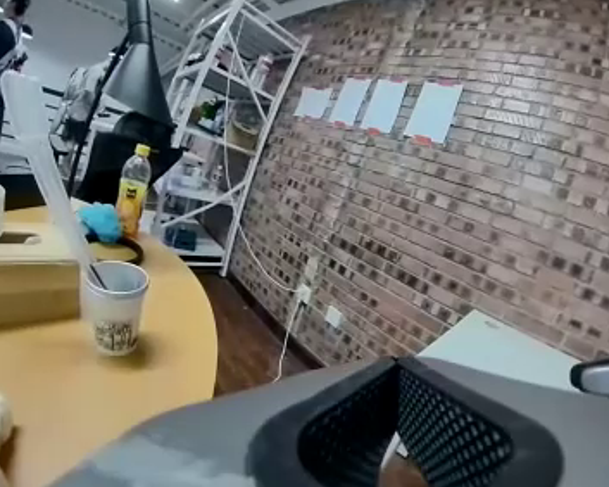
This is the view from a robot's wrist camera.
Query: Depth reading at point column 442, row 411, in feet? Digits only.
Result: 0.2
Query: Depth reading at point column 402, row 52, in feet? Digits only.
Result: 3.8
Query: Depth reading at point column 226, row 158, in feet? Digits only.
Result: 7.9
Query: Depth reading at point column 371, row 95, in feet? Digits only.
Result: 4.2
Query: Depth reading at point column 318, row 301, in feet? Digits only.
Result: 4.8
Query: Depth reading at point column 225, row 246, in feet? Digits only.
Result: 7.5
